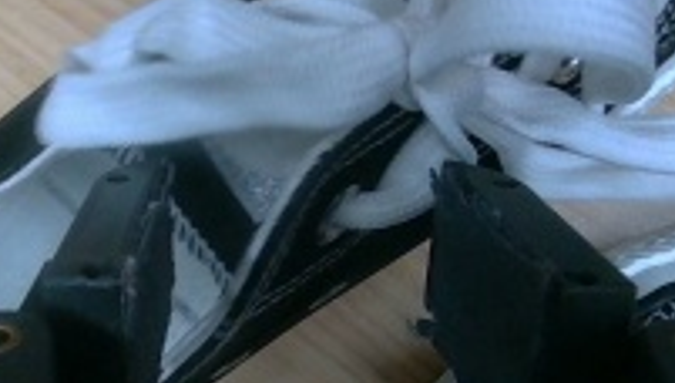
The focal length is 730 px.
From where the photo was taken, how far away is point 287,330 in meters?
0.173

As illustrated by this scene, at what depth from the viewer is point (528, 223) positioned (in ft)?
0.283

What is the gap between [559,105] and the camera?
0.122m

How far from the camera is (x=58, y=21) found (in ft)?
0.600

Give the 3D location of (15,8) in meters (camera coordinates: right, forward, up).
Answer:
(-0.085, 0.182, 0.048)

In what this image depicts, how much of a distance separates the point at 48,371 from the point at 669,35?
141 millimetres

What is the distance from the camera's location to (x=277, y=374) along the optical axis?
0.560ft

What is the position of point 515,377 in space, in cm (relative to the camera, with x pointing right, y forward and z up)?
(1.9, 8.1, -2.0)

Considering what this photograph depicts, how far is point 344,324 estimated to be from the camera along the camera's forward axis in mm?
175

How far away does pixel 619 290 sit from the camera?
0.246ft

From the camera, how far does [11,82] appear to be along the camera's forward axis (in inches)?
7.00

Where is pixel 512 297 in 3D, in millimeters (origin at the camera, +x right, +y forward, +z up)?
(18, 82, -11)

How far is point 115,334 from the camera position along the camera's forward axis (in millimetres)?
71

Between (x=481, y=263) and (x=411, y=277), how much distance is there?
0.091m
